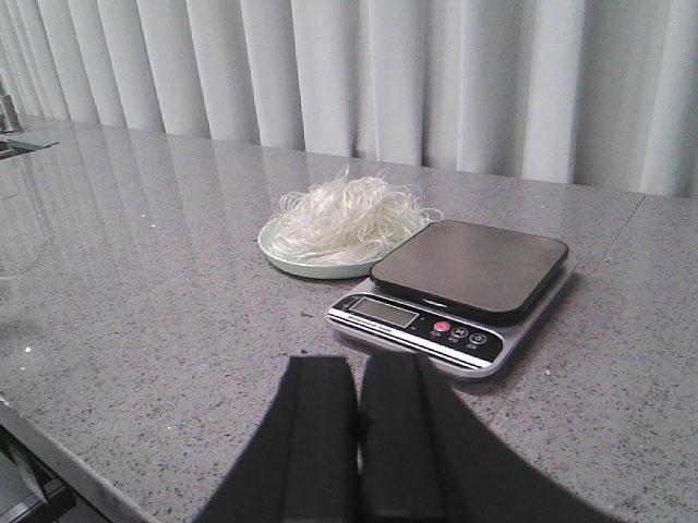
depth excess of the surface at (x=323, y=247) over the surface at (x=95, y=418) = 6 inches
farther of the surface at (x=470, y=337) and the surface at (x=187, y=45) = the surface at (x=187, y=45)
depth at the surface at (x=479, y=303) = 16 inches
